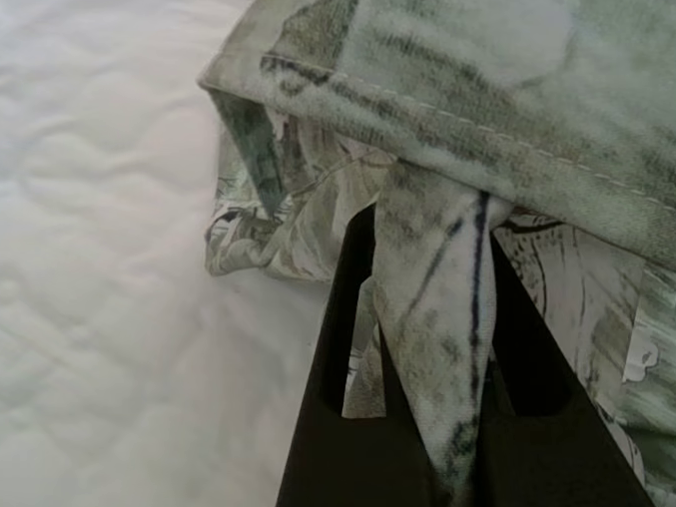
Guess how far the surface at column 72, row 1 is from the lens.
547 mm.
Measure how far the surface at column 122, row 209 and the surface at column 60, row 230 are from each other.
46 mm.
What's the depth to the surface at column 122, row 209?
479 mm.
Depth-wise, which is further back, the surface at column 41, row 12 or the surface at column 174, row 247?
The surface at column 41, row 12.
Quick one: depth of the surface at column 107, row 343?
442 mm.
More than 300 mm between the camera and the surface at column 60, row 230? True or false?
True.
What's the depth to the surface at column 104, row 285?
458 mm.
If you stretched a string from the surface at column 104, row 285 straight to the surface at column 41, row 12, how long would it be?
257 mm.
